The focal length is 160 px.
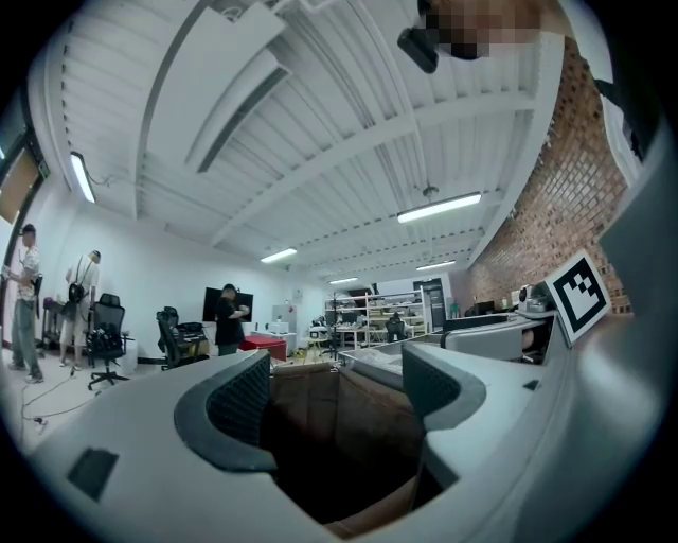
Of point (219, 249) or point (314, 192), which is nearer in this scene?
point (314, 192)

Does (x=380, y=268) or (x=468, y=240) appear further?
(x=380, y=268)

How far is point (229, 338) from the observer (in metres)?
2.078

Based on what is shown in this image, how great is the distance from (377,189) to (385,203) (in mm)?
360

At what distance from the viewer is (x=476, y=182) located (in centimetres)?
178.5

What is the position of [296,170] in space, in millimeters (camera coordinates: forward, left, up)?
(1759, 509, 1227)

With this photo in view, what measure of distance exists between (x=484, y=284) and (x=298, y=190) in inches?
190.87

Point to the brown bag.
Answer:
[339, 445]

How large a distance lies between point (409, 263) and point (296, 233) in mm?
3513

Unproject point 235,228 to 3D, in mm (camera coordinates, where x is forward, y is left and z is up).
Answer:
(2927, 2098, 844)

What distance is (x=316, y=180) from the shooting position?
2006mm

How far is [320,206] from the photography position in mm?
2551

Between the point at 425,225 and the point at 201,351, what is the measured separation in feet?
15.144

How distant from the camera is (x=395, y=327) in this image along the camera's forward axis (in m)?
4.067

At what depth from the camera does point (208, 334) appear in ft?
8.938

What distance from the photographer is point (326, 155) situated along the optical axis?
5.043 feet

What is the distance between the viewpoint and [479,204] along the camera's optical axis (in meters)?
2.224

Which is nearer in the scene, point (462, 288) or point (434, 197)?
point (434, 197)
